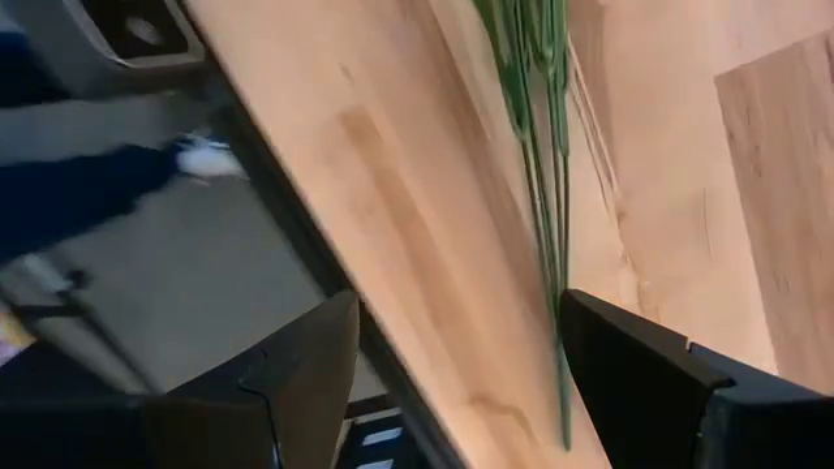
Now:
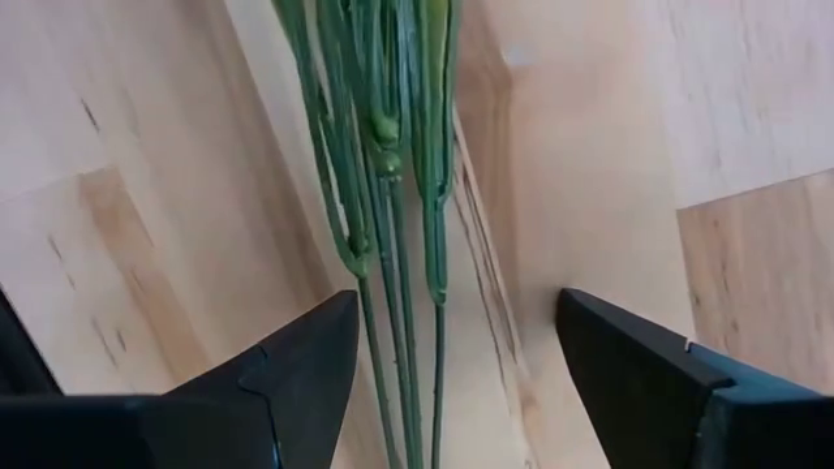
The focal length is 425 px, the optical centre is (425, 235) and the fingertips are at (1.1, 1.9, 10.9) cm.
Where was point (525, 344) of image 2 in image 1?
[621, 174]
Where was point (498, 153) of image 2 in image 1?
[597, 59]
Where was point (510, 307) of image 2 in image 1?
[607, 154]
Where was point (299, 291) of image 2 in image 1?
[475, 158]
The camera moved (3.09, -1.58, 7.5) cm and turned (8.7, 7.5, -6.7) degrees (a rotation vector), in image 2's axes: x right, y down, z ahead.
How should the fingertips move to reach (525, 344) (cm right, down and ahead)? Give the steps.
In image 1: (621, 174)
Lens distortion: small
Corrected for the turn = (621, 174) rotated by (-8.7, -7.5, 6.7) degrees = (558, 259)
Parallax in y = 259 - 344 = -85 px
Pixels from centre = 259 - 235 = 24 px
Depth = (focal length * move down - pixels from centre * move ahead) / parallax = (425 * (-1.58) - 24 * 7.5) / (-85) = (-671.5 - 180) / (-85) = -851.5 / (-85) = 10.0 cm
Right of the camera = (x - centre x) * depth / focal length = (525 - 425) * 10.0 / 425 = 2.4 cm
Down from the camera = (y - centre y) * depth / focal length = (344 - 235) * 10.0 / 425 = 2.6 cm
Offset = (right, down, depth) - fingertips = (2.4, 2.6, 10.0) - (1.1, 1.9, 10.9) = (1.3, 0.7, -0.9) cm
Is that point where the fingertips would close? yes
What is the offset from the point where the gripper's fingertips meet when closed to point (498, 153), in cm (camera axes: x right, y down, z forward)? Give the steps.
In image 1: (597, 59)
Lens distortion: small
Corrected for the turn = (597, 59) rotated by (-8.7, -7.5, 6.7) degrees = (543, 152)
Parallax in x = 543 - 498 = 45 px
Pixels from centre = 543 - 425 = 118 px
Depth = (focal length * move right - pixels from centre * move ahead) / parallax = (425 * 3.09 - 118 * 7.5) / 45 = (1313.25 - 885) / 45 = 428.25 / 45 = 9.5 cm
Right of the camera = (x - centre x) * depth / focal length = (498 - 425) * 9.5 / 425 = 1.6 cm
Down from the camera = (y - centre y) * depth / focal length = (153 - 235) * 9.5 / 425 = -1.8 cm
Offset = (right, down, depth) - fingertips = (1.6, -1.8, 9.5) - (1.1, 1.9, 10.9) = (0.5, -3.7, -1.4) cm
Is that point where the fingertips would close? no
